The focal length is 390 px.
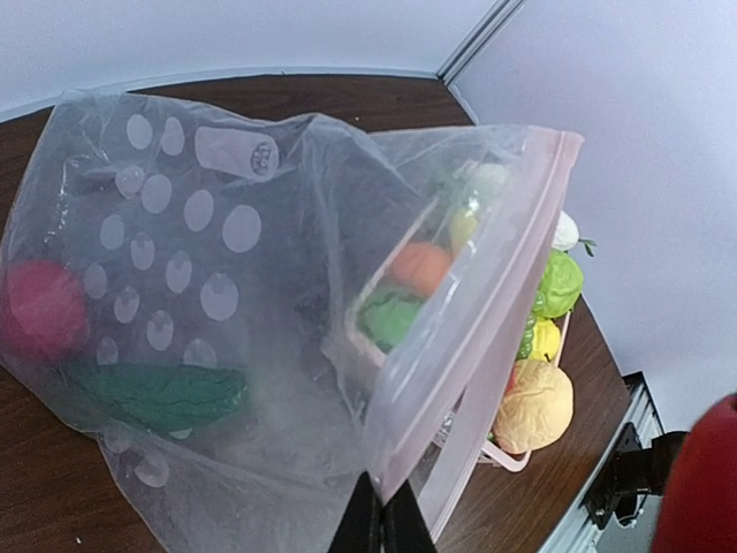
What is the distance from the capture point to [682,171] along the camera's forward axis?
453 millimetres

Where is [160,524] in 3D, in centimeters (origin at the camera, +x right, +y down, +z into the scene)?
(-16.3, 17.7, 22.1)

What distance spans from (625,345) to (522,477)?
15.41 inches

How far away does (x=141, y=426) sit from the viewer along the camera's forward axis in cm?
24.6

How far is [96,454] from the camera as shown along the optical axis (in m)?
0.219

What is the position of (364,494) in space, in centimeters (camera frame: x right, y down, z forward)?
(-0.3, 4.6, 7.8)

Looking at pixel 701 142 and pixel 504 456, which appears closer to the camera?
pixel 504 456

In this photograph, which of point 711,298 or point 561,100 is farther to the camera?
point 561,100

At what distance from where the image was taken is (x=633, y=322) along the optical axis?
0.597 metres

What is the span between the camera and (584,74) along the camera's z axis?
0.519 m

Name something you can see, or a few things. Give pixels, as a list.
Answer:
- zip-top bag (230, 346)

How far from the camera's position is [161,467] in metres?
0.240

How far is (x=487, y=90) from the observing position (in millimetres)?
665

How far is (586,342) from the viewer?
56.2 cm

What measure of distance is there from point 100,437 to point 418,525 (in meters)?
0.278

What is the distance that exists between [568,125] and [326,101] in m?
0.412

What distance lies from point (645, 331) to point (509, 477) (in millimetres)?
412

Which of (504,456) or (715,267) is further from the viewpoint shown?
(715,267)
